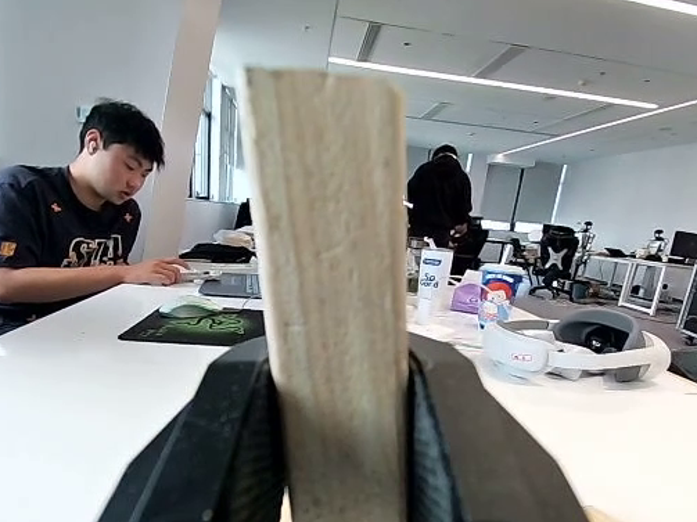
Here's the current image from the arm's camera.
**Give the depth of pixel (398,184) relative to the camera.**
6.8 centimetres, roughly.

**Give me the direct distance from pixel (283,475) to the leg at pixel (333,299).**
Around 3.5 centimetres, point to point.

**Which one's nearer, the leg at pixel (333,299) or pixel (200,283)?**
Looks like the leg at pixel (333,299).

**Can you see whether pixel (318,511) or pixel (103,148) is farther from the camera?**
My answer is pixel (103,148).

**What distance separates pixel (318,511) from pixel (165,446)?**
Roughly 3.2 centimetres.

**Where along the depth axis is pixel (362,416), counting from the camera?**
About 6.8 centimetres from the camera.

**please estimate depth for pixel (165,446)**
I'd say 5.7 centimetres.

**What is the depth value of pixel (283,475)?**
7.2 centimetres, roughly.

